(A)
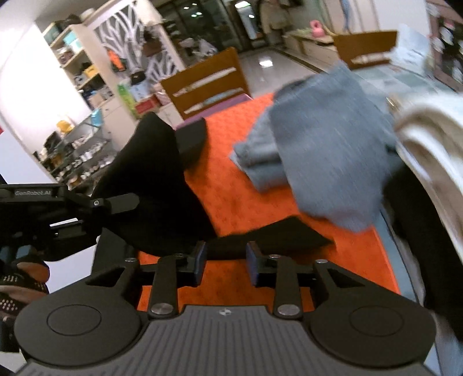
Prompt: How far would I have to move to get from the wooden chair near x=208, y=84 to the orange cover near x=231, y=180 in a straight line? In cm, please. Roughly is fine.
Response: approximately 83cm

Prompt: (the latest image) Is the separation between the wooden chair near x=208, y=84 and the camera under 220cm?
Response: yep

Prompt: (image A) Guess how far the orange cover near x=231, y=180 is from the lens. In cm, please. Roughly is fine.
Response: approximately 39cm

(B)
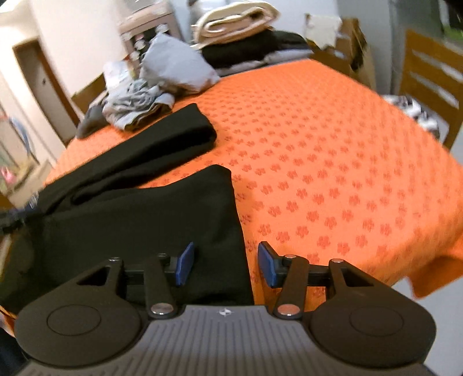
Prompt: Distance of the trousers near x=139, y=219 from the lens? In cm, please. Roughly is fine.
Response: approximately 20cm

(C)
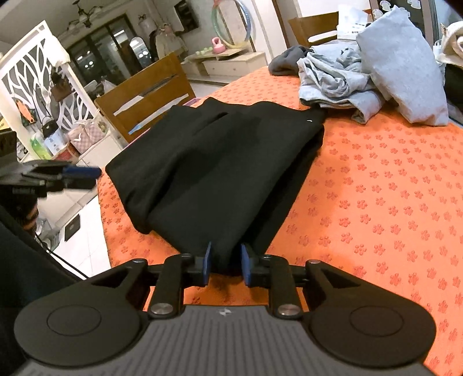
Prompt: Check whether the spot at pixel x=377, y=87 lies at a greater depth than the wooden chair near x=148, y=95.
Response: nope

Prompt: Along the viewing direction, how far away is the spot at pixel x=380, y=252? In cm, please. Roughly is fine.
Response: approximately 15cm

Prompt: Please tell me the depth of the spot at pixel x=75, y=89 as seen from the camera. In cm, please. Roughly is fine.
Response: approximately 170cm

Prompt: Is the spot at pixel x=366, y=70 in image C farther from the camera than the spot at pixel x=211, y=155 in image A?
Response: nope

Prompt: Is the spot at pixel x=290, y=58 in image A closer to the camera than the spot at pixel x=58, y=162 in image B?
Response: nope

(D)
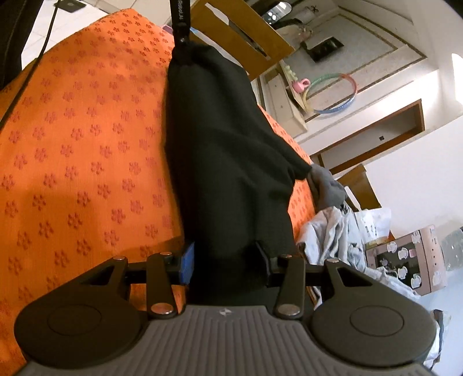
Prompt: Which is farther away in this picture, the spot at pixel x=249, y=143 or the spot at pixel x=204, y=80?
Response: the spot at pixel x=204, y=80

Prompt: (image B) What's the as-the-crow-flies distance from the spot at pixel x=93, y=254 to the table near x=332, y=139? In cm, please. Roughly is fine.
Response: approximately 30cm

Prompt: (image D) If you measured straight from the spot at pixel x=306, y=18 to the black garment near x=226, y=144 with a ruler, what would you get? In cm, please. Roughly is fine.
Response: approximately 521cm

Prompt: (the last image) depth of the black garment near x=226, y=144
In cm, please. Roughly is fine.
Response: approximately 18cm

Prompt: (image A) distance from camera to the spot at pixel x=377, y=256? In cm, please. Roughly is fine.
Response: approximately 19cm

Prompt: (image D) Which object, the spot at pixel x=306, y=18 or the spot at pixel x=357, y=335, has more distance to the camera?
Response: the spot at pixel x=306, y=18

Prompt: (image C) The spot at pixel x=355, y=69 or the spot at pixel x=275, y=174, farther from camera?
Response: the spot at pixel x=355, y=69

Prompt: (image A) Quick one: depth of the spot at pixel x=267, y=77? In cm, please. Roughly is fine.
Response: approximately 292cm

